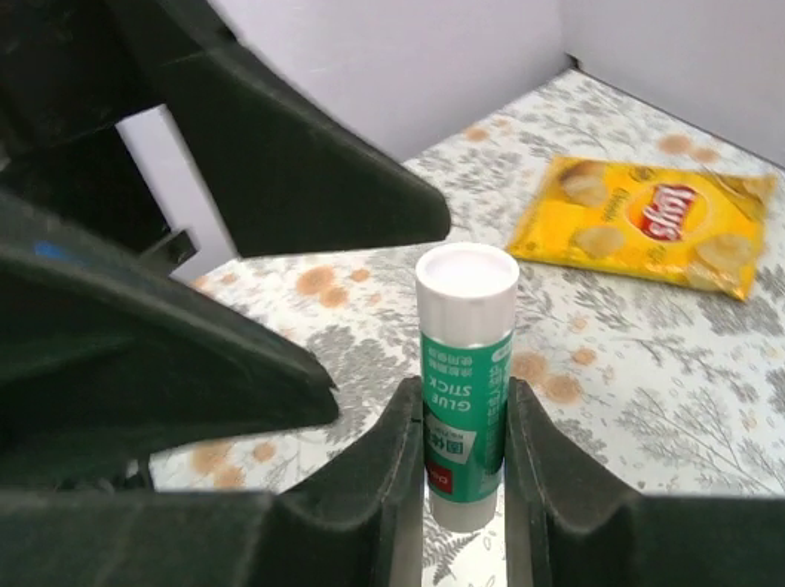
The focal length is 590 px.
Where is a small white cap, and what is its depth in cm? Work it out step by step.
Location: (466, 280)
Opposite edges: (467, 242), (467, 346)
Size in the image = 346 - 242 = 104 px
True size ≈ 2.1 cm
Depth = focal length × true size / size in the image = 590 × 2.1 / 104 = 11.9 cm
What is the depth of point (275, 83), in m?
0.16
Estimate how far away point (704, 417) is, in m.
0.47
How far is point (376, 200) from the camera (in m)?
0.16
